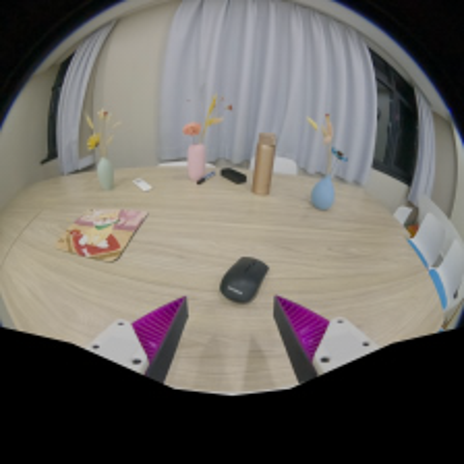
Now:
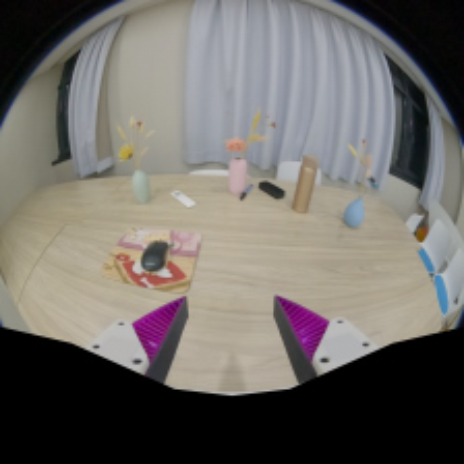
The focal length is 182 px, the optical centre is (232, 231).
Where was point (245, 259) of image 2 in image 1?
[184, 234]
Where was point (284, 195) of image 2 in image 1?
[246, 180]
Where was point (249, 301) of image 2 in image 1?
[175, 273]
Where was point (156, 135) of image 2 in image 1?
[133, 133]
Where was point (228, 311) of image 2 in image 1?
[150, 282]
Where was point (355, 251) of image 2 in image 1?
[322, 232]
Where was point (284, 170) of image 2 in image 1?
hidden
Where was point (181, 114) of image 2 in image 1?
[157, 112]
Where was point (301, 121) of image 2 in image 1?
[275, 114]
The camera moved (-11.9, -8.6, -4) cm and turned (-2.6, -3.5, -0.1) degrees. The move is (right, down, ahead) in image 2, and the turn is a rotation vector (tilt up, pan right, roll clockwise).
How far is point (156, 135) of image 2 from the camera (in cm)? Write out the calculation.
Match in image 1: (133, 133)
Lens distortion: too large to triangulate
Estimated depth ≈ 113.2 cm
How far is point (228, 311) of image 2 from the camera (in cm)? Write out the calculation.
Match in image 1: (150, 282)
Lens distortion: too large to triangulate
Estimated depth ≈ 34.0 cm
